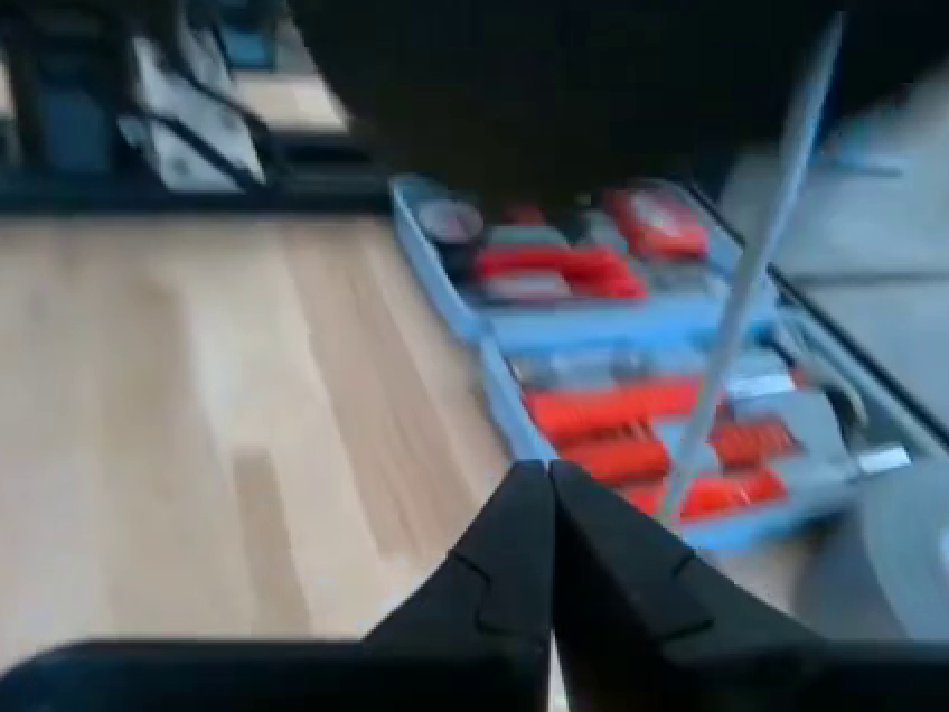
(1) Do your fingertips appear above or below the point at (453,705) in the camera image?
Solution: Above.
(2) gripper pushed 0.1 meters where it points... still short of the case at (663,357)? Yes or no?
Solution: Yes.
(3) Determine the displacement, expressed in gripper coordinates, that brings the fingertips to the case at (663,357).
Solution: 0.079 meters right, 0.062 meters down, 0.241 meters forward.
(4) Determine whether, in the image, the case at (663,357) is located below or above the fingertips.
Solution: Above.
